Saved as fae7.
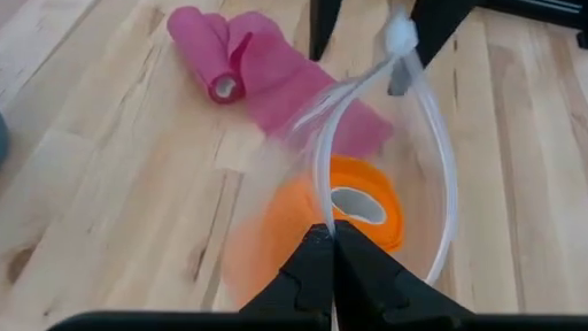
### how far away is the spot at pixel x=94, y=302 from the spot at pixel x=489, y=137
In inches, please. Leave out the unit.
14.5

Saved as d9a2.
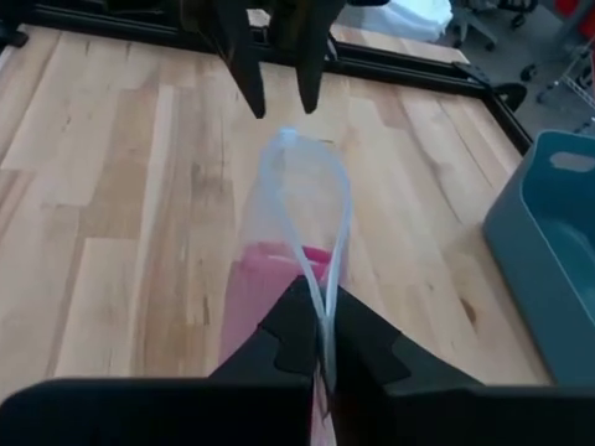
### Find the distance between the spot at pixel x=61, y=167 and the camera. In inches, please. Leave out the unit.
14.7

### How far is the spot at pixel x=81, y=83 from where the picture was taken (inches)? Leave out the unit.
18.0

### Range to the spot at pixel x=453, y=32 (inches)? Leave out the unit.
126.7

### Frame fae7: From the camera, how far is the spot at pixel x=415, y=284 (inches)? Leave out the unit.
2.6

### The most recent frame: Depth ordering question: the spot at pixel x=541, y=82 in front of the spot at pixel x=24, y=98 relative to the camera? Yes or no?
No.

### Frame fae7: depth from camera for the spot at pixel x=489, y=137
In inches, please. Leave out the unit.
14.3

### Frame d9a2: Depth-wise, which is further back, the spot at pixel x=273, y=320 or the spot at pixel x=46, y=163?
spot at pixel x=46, y=163

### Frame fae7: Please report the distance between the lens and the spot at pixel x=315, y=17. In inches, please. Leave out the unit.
6.2

